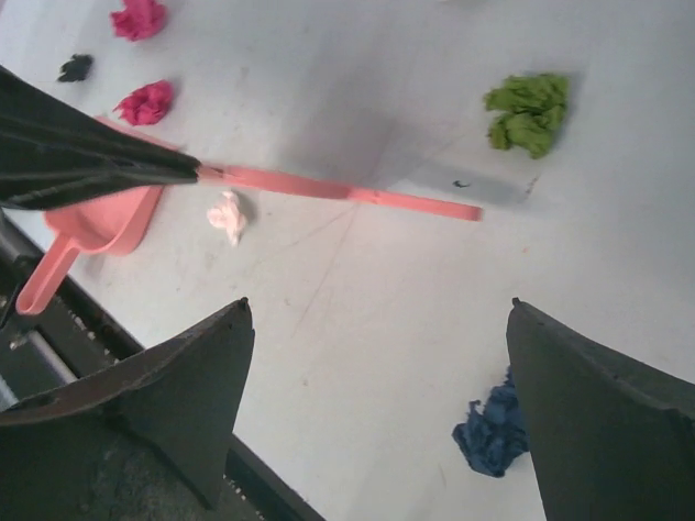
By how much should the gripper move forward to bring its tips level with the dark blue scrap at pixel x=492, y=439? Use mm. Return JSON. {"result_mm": 10}
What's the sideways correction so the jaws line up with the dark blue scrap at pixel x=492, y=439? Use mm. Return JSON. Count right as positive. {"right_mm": 64}
